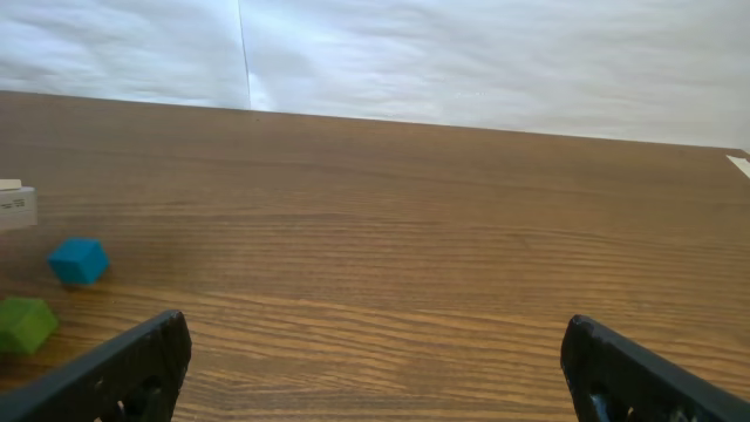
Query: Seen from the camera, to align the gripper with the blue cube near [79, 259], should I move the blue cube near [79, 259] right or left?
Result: right
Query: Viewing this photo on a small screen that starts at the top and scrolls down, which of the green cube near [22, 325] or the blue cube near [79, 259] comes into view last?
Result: the green cube
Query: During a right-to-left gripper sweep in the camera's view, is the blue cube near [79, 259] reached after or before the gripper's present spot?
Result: after
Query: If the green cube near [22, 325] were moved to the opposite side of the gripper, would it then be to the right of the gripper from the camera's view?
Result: yes
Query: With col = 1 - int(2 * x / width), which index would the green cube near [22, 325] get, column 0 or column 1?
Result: column 1
